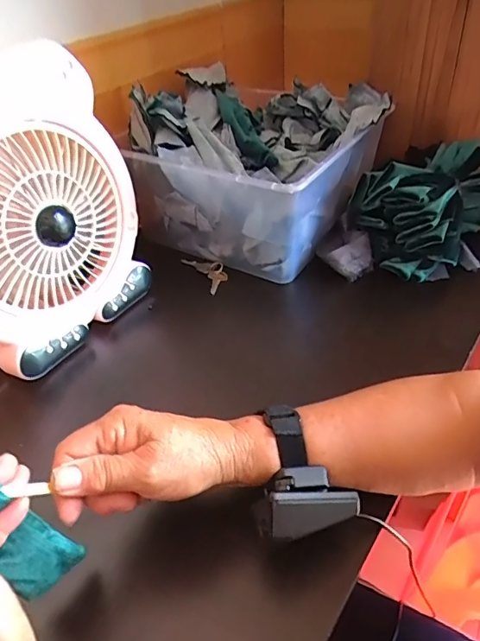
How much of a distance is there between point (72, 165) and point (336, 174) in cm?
29.0

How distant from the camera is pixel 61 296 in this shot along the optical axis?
19.91 inches

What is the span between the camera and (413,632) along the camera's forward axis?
1.744 feet

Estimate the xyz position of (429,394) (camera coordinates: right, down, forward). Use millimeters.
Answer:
(141, 55, 356)

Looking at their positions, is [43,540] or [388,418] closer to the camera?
[43,540]

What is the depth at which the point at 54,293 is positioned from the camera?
49.6 centimetres

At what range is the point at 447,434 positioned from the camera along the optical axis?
0.337 m

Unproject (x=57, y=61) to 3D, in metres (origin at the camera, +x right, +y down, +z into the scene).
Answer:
(-0.169, -0.240, 0.443)

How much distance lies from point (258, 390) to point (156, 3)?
44.45 inches

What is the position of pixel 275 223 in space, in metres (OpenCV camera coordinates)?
(0.041, -0.112, 0.552)

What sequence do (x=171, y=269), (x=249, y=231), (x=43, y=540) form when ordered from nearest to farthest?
(x=43, y=540) < (x=249, y=231) < (x=171, y=269)

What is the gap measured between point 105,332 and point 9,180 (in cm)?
20.6

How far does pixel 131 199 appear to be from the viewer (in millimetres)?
549

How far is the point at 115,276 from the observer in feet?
1.824

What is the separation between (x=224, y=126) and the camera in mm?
613

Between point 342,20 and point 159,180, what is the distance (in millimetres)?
391

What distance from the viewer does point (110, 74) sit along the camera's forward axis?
2.101 feet

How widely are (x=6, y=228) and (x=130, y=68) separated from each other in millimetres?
346

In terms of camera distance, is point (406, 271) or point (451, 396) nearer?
point (451, 396)

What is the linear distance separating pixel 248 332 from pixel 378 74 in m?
0.447

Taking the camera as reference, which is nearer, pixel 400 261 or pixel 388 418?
pixel 388 418

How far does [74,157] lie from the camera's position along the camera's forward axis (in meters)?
0.473

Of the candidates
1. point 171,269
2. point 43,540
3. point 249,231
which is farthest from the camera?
point 171,269
